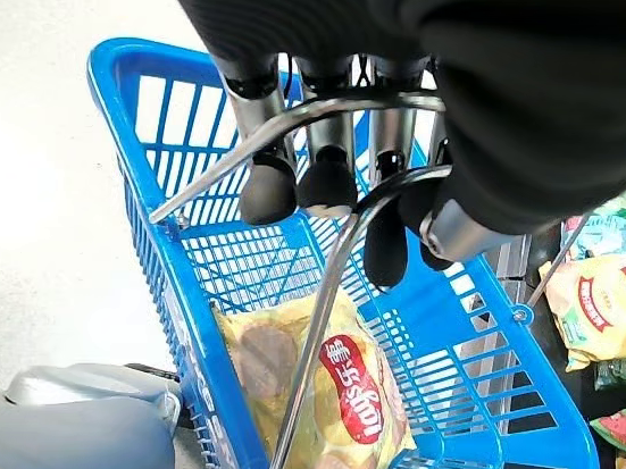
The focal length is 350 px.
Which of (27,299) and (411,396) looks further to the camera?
(27,299)

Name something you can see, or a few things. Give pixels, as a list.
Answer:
- bag [334,398]

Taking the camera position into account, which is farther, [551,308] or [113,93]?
[551,308]

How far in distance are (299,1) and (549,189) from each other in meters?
0.057

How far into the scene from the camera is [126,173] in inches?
8.30

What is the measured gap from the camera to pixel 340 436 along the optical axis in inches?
9.47

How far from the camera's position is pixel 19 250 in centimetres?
83.1

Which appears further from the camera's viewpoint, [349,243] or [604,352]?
[604,352]

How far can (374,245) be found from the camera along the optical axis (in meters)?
0.133

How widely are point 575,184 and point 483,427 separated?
0.369 m

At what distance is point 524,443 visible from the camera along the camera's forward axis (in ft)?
0.988

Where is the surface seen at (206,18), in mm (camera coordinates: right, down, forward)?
(-22, -45, 79)

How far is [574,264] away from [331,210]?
0.694m

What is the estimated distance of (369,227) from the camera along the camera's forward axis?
0.133 metres

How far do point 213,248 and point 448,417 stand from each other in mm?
329

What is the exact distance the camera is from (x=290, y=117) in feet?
0.346

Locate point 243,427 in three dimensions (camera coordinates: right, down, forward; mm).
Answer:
(-35, 97, 176)

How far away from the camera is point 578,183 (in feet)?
0.196
